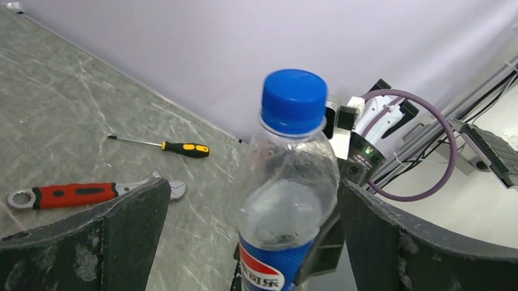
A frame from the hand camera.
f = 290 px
1. Could you tell me how far to the left or right the red-handled wrench is from the fingers?
277 millimetres to the left to line up with the red-handled wrench.
2. Is the bottle right of the gripper or left of it?
Easy: right.
3. Along the approach axis only, how far from the fingertips to the bottle?
Approximately 8 millimetres.
4. Compute the distance along the gripper's forward axis from the finger tips to the red-handled wrench.
136 millimetres or so.
